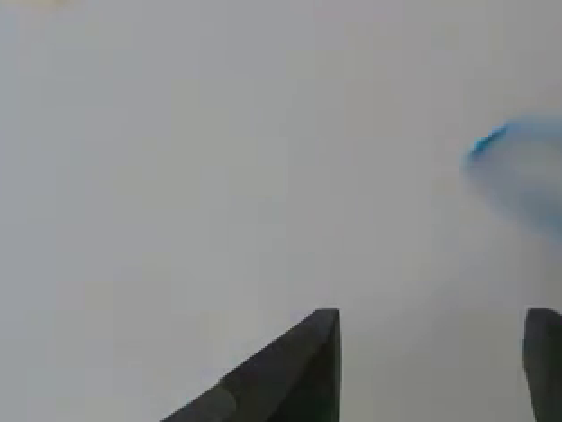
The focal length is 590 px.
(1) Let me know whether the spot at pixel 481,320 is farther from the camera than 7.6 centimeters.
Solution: Yes
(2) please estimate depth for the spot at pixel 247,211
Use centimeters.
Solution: 20.5
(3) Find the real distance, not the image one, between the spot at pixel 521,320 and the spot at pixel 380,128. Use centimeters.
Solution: 7.8
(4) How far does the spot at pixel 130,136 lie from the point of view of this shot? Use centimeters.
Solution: 22.4
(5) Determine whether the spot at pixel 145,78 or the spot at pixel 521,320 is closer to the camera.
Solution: spot at pixel 521,320
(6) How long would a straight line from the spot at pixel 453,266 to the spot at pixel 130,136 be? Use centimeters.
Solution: 12.4
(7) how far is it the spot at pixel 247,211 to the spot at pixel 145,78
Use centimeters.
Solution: 6.5
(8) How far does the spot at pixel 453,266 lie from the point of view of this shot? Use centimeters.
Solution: 18.1
